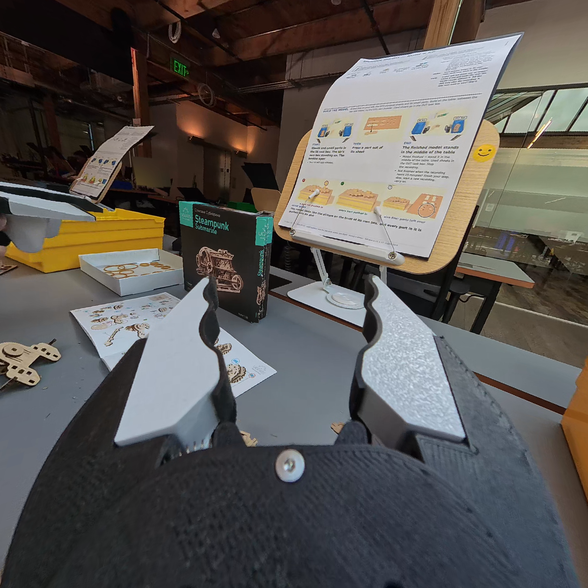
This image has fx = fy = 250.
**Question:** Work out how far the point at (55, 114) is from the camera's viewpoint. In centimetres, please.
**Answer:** Around 491.9 centimetres.

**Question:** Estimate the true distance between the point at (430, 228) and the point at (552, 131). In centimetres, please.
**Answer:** The distance is about 424.2 centimetres.

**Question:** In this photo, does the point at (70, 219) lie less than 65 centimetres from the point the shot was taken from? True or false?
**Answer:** true

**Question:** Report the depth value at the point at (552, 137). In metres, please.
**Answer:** Maybe 2.927 metres.

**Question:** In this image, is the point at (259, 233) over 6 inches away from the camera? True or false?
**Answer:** true

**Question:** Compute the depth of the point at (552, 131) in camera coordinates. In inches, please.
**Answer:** Approximately 114.8 inches.

